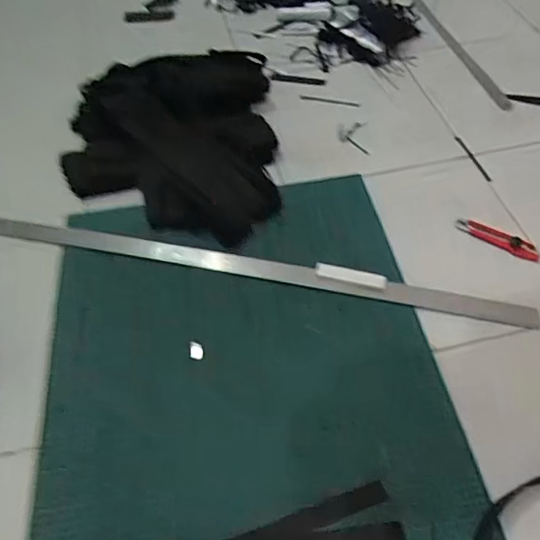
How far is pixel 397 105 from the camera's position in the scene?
1081 millimetres

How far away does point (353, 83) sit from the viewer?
112.4 centimetres

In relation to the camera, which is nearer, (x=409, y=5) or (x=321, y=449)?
(x=321, y=449)

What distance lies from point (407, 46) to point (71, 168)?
2.866 feet

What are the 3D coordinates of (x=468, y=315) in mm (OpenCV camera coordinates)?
(326, 75, 770)

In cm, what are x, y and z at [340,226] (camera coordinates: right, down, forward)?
(13.8, -8.6, 92.7)

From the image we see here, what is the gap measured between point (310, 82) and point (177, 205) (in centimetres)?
49.2

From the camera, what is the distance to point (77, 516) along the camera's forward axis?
0.61 metres

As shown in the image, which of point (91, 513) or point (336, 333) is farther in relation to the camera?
point (336, 333)

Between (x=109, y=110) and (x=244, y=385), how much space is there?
0.66 metres

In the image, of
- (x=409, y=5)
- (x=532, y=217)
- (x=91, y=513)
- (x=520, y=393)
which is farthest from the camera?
(x=409, y=5)

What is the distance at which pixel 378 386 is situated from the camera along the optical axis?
2.364 ft

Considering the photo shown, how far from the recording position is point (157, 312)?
0.80 metres

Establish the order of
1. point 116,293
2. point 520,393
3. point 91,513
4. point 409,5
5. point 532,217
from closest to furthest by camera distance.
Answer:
point 91,513 → point 520,393 → point 116,293 → point 532,217 → point 409,5

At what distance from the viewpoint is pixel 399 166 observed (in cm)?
97.8

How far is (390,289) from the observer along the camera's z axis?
793 mm

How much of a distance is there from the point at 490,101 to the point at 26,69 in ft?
3.45

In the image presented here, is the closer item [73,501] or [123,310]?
[73,501]

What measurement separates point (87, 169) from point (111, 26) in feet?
2.32

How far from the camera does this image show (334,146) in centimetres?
100.1

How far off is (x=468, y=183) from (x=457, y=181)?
0.066ft

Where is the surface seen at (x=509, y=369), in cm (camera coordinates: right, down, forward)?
(37.6, 15.7, 73.9)

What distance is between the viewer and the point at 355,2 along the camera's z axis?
1.31 meters
